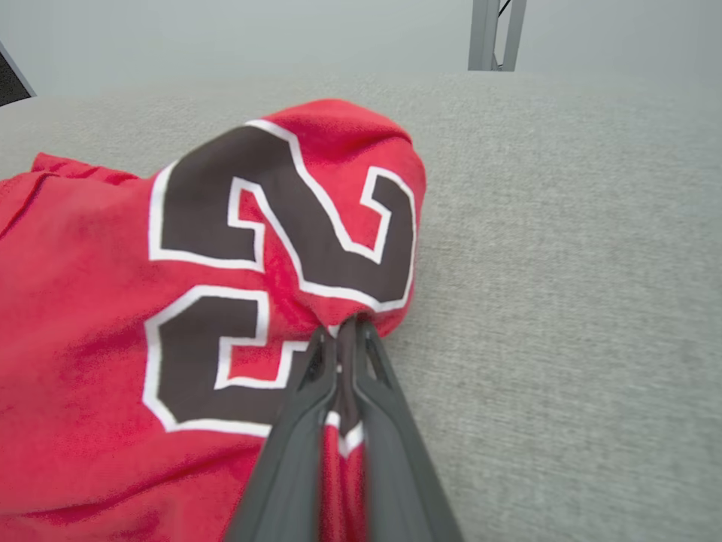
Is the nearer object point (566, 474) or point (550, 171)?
point (566, 474)

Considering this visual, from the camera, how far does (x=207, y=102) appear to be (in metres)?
0.321

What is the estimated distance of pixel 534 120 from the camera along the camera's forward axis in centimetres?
22.8

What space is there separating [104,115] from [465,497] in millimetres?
417

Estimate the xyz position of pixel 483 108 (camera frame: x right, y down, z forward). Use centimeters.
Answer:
(7.6, -10.2, 24.5)

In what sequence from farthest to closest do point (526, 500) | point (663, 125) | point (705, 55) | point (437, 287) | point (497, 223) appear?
point (705, 55)
point (663, 125)
point (497, 223)
point (437, 287)
point (526, 500)

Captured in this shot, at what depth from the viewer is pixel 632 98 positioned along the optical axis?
0.804 ft

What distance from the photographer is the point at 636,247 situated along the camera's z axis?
0.148 m

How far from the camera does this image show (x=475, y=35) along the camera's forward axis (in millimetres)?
551

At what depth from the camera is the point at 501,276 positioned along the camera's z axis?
14.4cm

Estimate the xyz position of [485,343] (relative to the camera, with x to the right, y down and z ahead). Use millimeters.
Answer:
(41, 24, 125)

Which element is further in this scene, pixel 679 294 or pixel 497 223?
pixel 497 223

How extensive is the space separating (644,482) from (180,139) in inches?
12.08

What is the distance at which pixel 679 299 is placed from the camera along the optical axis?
131mm

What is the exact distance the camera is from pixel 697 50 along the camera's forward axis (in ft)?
1.600

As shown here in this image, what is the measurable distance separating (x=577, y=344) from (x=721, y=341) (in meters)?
0.045

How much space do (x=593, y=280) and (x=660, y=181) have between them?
7.7cm

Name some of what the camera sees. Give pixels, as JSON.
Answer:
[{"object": "garment", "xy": [84, 323]}]
